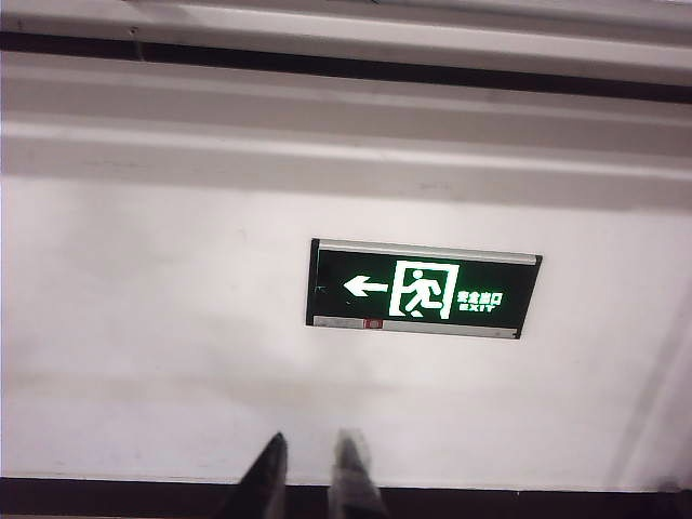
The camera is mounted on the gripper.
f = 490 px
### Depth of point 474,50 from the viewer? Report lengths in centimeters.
35.3 centimeters

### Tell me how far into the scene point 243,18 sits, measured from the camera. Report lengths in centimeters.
32.0 centimeters

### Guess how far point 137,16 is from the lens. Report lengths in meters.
0.339 meters

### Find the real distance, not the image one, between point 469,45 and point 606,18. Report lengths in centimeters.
11.3 centimeters

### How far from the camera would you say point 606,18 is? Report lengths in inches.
14.6 inches

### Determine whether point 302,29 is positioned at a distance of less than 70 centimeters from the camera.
Yep

